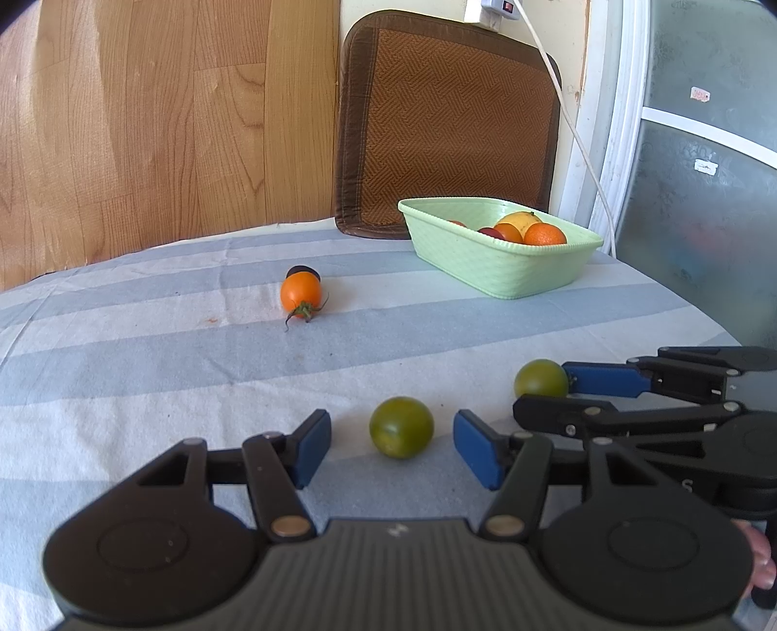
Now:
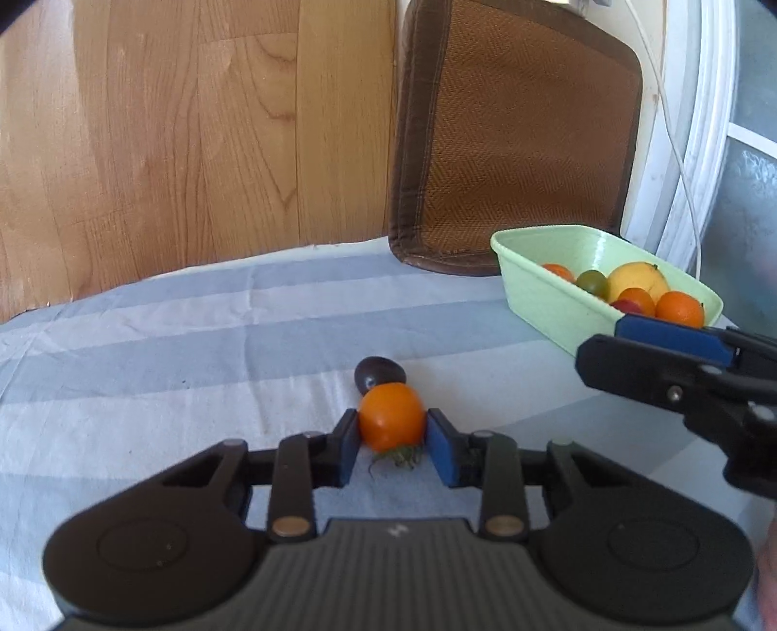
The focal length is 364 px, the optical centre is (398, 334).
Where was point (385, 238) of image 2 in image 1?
[332, 218]
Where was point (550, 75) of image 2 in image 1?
[465, 83]
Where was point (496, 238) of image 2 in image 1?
[403, 203]
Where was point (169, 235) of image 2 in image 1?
[167, 214]
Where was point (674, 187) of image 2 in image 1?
[598, 171]
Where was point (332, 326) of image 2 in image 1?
[281, 264]
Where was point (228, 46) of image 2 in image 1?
[216, 73]
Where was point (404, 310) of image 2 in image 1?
[334, 256]
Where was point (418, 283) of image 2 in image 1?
[351, 243]
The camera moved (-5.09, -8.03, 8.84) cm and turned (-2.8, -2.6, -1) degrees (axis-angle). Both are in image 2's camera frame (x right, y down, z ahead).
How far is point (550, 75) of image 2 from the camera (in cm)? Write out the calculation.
Same point in image 1: (465, 83)
Lens distortion: too large to triangulate
Estimated depth ≈ 30.1 cm
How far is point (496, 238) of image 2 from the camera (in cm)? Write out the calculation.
Same point in image 1: (403, 203)
Lens distortion: small
With the camera's turn undone = (403, 203) rotated by (2.8, 2.6, 1) degrees = (422, 183)
Shift in x = 422 − 496 = -74 px
Pixels from centre = 422 − 398 = 24 px
Depth = (focal length × move right − pixels from centre × move ahead) / shift = (364 × (-5.09) − 24 × 8.84) / (-74) = (-1852.76 − 212.16) / (-74) = -2064.92 / (-74) = 27.9 cm
